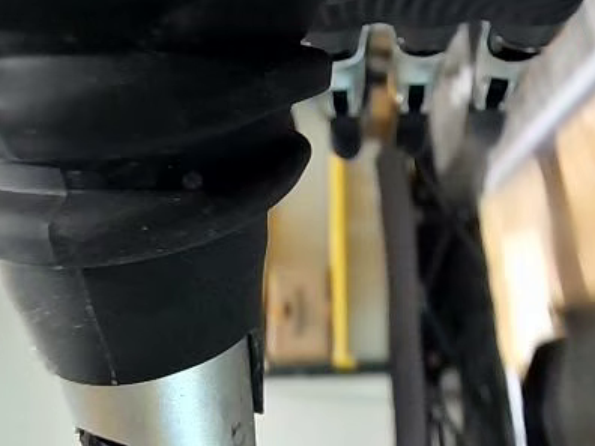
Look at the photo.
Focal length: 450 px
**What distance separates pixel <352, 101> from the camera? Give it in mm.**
152 mm

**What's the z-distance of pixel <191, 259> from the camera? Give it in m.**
0.076 m

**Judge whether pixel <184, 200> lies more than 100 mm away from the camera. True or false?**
false

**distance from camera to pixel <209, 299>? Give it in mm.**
82 mm

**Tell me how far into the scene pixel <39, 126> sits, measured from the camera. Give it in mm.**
53 mm

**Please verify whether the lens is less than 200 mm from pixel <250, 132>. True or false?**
true

